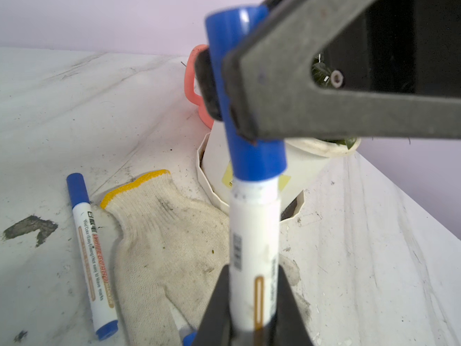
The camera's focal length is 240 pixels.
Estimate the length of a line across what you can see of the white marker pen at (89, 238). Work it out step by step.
Actual span ≈ 13.7 cm
Edge pixels: (77, 173), (108, 337)
Span in the image = √((108 − 77)² + (337 − 173)²) = 167 px
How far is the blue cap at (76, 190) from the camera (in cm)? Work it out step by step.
Actual span ≈ 3.0 cm
Edge pixels: (72, 173), (80, 203)
Span in the image = √((80 − 72)² + (203 − 173)²) = 31 px
Distance from the camera = focal length × actual span ÷ span in the image = 240 × 3.0 ÷ 31 = 23.2 cm
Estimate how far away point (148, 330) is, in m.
0.177
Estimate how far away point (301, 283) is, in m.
0.263
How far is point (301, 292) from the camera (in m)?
0.255
